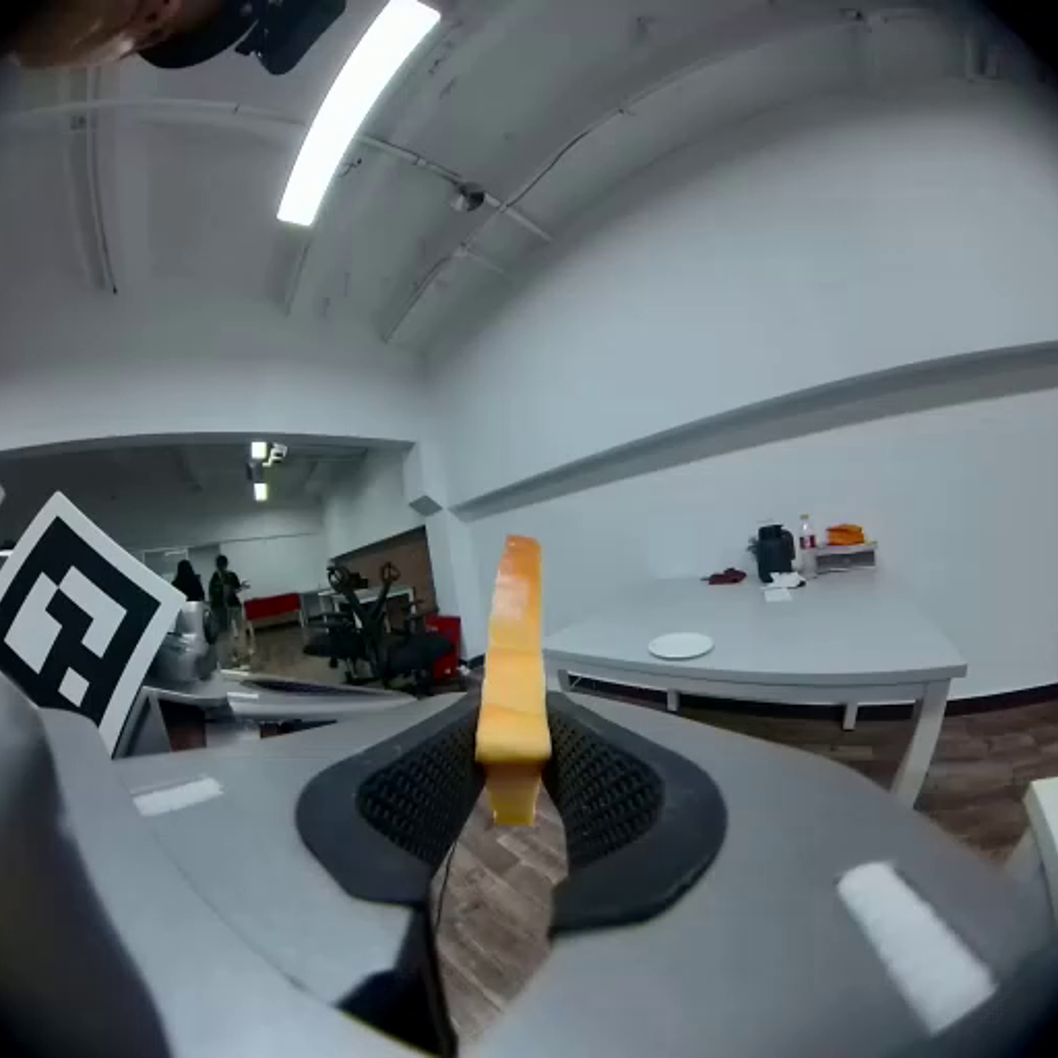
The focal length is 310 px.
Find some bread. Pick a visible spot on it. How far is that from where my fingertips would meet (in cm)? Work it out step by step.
Where the fingertips would meet: pixel (498, 676), depth ≈ 10.7 cm
Bread: pixel (513, 660), depth ≈ 10.9 cm
Ahead = object depth − fingertip depth = 10.9 − 10.7 = 0.2 cm
Right of the fingertips ≈ 0.5 cm
Down from the fingertips ≈ -0.5 cm
Distance = √(ahead² + right² + down²) = √(0.2² + 0.5² + (-0.5)²) = 0.7 cm
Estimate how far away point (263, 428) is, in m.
1.671
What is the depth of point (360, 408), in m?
2.194
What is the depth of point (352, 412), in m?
2.141
